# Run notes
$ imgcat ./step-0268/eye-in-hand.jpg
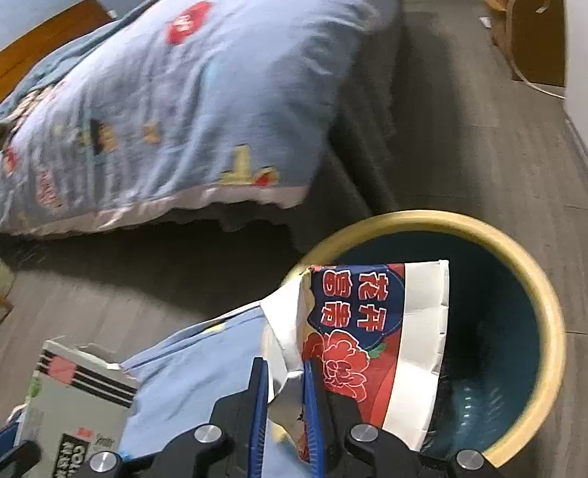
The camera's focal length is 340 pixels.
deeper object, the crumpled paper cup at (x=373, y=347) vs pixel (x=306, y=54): pixel (x=306, y=54)
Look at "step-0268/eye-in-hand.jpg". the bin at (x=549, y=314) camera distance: 21 centimeters
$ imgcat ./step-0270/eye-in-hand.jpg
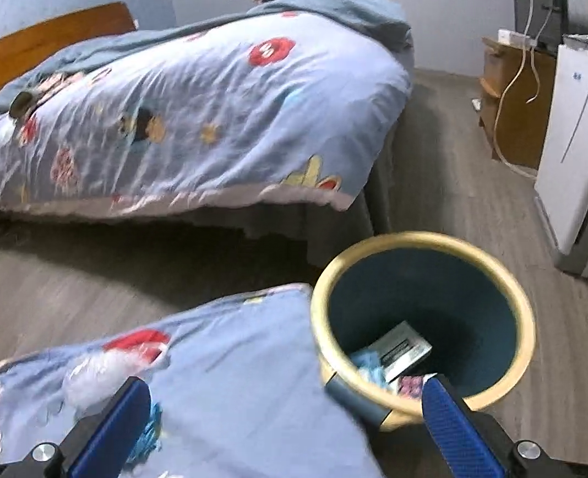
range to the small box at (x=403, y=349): 48 centimeters
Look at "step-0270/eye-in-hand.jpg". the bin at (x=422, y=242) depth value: 44 centimeters
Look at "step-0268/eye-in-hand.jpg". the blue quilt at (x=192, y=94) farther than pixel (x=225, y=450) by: 29 centimeters
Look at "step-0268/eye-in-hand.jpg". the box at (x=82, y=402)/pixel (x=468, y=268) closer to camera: the box at (x=82, y=402)
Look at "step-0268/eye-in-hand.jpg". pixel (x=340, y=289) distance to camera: 13 centimeters
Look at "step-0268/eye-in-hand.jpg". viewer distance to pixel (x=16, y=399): 71 centimeters
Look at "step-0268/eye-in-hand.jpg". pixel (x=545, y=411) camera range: 17 centimeters
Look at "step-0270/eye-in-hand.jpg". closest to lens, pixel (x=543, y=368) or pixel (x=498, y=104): pixel (x=543, y=368)
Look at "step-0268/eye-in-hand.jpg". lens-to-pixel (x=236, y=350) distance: 32 centimeters
